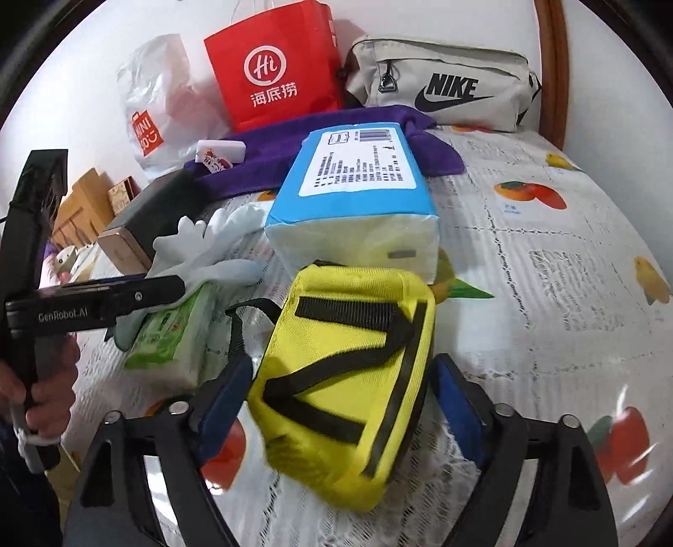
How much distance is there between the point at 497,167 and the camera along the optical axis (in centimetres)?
24.3

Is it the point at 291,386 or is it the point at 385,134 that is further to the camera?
the point at 385,134

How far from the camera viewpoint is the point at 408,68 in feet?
0.997

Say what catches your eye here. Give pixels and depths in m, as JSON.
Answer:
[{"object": "blue tissue pack", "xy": [358, 189], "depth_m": 0.128}, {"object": "yellow pouch", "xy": [349, 379], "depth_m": 0.096}, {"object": "green tissue pack", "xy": [173, 337], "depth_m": 0.125}]

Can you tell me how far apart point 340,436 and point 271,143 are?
0.450m

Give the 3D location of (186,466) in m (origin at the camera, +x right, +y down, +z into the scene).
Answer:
(-0.039, 0.045, 0.044)

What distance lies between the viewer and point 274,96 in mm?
377

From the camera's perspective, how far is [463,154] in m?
0.274

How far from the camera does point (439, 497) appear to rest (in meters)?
0.078

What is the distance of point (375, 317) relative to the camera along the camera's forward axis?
110 mm

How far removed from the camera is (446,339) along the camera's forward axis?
0.126 meters

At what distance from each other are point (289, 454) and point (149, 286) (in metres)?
0.119

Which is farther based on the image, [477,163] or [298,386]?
[477,163]

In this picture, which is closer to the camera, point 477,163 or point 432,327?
point 432,327

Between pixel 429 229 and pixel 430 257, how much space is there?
0.020 m

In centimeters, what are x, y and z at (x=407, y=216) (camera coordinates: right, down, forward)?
(3.1, -3.2, 11.6)

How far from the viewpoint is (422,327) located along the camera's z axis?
10.3 cm

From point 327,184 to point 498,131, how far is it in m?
0.413
